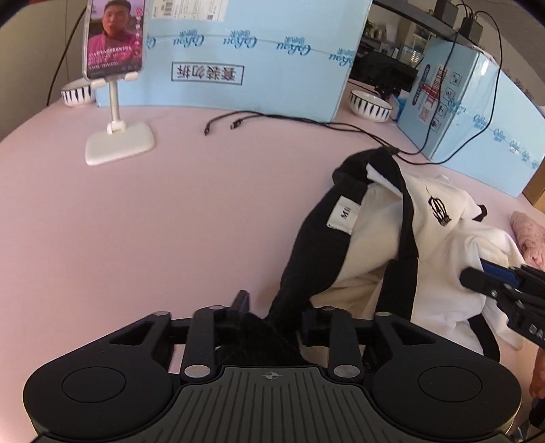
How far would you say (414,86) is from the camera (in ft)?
1.552

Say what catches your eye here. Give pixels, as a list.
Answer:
- pink cloth (528, 239)

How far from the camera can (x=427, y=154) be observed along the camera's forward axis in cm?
45.4

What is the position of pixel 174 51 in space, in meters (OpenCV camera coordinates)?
(-0.166, -0.309, 0.320)

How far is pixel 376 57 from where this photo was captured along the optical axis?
1.339 metres

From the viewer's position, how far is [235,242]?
0.218 metres

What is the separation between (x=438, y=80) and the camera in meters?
0.384

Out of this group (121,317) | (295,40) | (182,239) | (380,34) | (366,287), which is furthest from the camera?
(380,34)

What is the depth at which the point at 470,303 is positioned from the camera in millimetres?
166

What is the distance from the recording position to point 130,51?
0.209 meters

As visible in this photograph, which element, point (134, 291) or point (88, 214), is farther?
point (88, 214)

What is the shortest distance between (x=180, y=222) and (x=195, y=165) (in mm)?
94

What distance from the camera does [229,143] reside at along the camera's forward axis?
329 mm

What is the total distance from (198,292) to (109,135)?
28.2cm

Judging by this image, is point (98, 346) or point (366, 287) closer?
point (98, 346)

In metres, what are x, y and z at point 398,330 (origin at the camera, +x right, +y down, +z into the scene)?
(0.047, 0.035, 0.082)

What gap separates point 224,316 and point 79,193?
0.791 ft

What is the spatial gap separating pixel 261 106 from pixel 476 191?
504 millimetres
